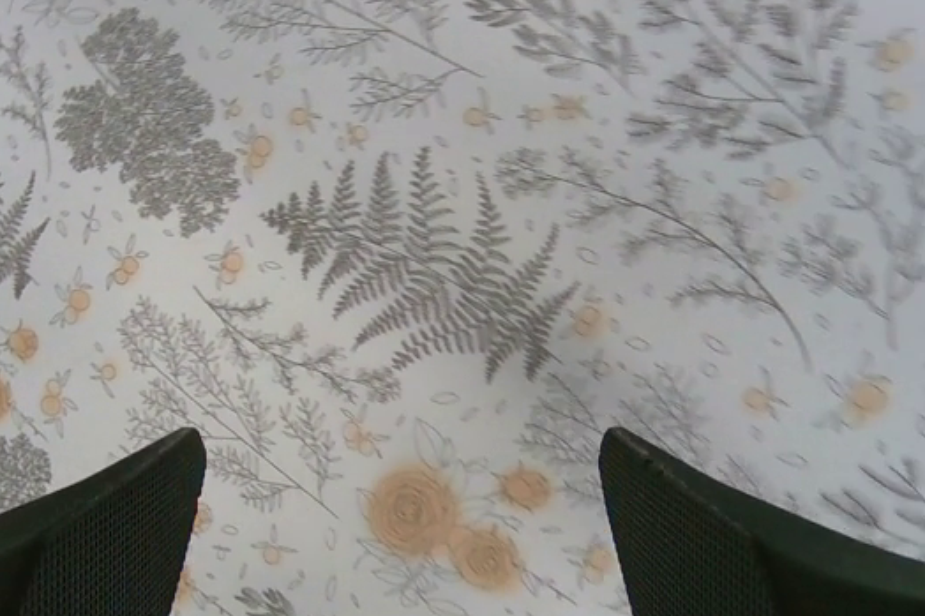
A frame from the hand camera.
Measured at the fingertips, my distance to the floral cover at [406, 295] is 19 centimeters.
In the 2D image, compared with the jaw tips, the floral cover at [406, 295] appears higher.
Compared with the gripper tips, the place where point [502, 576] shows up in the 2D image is lower.
